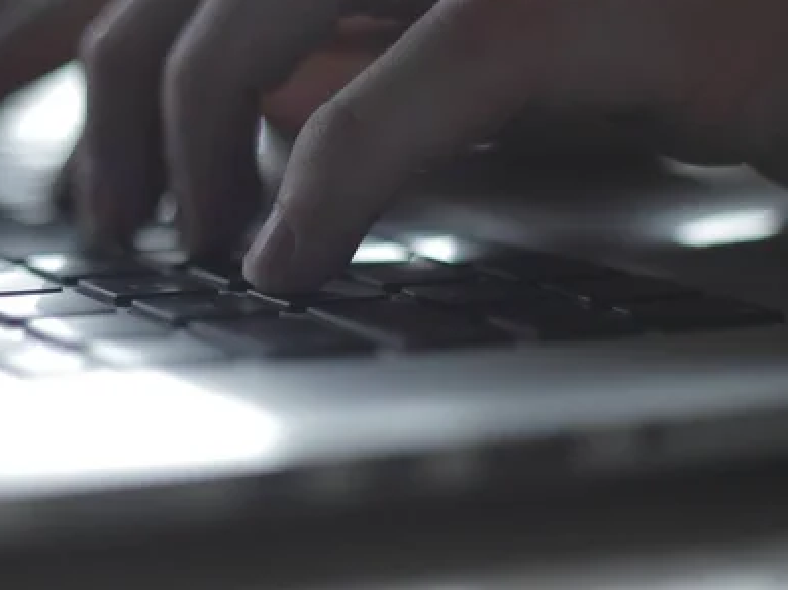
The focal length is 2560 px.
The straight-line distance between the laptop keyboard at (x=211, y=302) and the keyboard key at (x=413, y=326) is 39 mm.
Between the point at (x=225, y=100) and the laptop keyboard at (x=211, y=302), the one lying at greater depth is the point at (x=225, y=100).
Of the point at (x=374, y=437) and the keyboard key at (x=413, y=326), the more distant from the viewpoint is the keyboard key at (x=413, y=326).
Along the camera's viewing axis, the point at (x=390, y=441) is 337 mm out.
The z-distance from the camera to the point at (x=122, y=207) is 511 mm.
